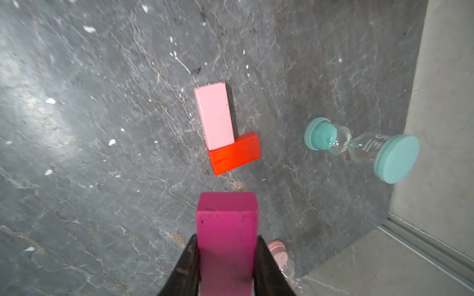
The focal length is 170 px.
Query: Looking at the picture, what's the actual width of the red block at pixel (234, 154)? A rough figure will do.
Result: 3 centimetres.
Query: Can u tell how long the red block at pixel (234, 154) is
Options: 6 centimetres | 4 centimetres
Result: 6 centimetres
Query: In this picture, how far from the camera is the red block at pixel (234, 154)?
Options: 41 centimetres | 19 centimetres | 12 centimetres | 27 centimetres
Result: 19 centimetres
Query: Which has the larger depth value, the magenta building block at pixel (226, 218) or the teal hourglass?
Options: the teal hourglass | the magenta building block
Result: the teal hourglass
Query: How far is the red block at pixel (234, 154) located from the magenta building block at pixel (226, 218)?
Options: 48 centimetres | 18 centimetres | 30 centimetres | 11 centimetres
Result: 11 centimetres
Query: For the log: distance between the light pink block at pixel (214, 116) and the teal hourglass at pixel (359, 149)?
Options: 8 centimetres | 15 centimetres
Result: 15 centimetres
